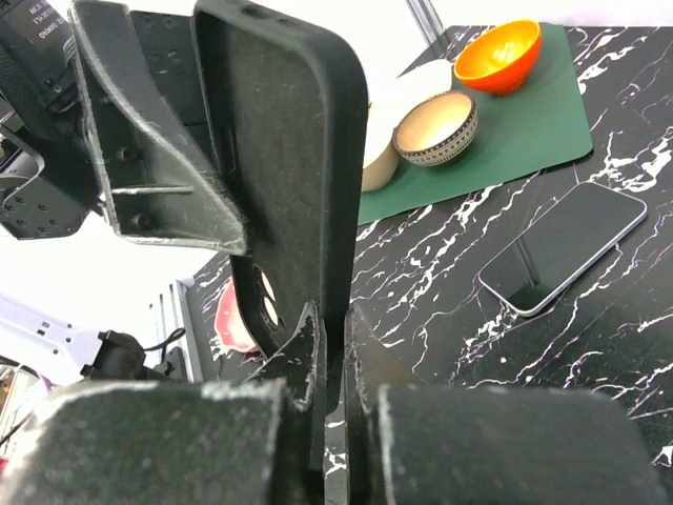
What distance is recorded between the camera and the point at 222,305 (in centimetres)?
64.4

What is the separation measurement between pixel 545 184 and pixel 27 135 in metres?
0.455

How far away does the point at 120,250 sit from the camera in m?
0.782

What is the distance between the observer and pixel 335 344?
0.438ft

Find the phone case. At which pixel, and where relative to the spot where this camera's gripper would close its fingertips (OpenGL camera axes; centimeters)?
(279, 137), offset (-1.6, 5.5, 2.7)

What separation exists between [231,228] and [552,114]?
1.571 ft

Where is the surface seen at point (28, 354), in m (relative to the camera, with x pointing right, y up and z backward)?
(-0.350, -0.109, -0.458)

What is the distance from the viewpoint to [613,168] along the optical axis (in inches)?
15.86

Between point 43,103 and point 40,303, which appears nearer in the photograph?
point 43,103

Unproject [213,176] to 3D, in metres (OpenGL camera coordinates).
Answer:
(-0.048, 0.031, -0.156)

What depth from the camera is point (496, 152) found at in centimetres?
51.0

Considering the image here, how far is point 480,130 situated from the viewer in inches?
21.70

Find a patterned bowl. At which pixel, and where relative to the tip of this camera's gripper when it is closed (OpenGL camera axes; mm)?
(434, 128), offset (130, 194, -410)

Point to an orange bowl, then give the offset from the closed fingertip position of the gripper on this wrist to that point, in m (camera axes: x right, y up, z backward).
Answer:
(498, 55), offset (0.222, 0.300, -0.420)

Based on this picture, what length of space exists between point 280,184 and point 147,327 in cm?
77.4

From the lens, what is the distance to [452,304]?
1.384 feet

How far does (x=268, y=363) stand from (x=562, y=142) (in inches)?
18.74

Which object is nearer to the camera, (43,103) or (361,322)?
(361,322)

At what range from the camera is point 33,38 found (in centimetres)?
21.5

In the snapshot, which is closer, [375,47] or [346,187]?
[346,187]

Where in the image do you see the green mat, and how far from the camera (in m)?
(526, 126), 0.506 m
